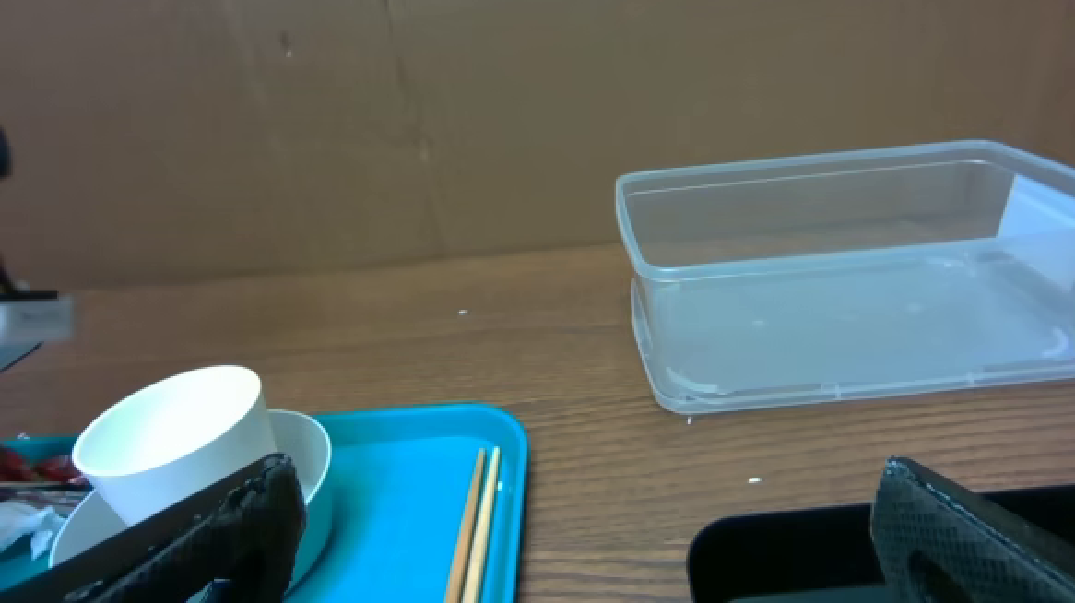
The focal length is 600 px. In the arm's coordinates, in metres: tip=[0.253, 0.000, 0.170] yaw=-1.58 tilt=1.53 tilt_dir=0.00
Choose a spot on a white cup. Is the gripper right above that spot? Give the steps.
White cup: pixel (207, 412)
Spot straight below the gripper: below the image
Gap right in the image ≈ -0.201 m
Gap up in the image ≈ 0.161 m
Image right, in the arm's axes = (cos(yaw), sin(yaw)) = (cos(-1.58), sin(-1.58)) = (-0.009, -1.000)
Image up, in the arm's axes = (-sin(yaw), cos(yaw)) = (1.000, -0.009)
Move = gap right × image right + gap up × image up = -0.201 × (-0.009, -1.000) + 0.161 × (1.000, -0.009) = (0.163, 0.200) m
New position = tip + move = (0.253, 0.000) + (0.163, 0.200) = (0.416, 0.200) m
Distance to move = √(0.163² + 0.200²) = 0.258 m
Lined up (within 0.02 m)? 0.258 ≥ 0.02, so no
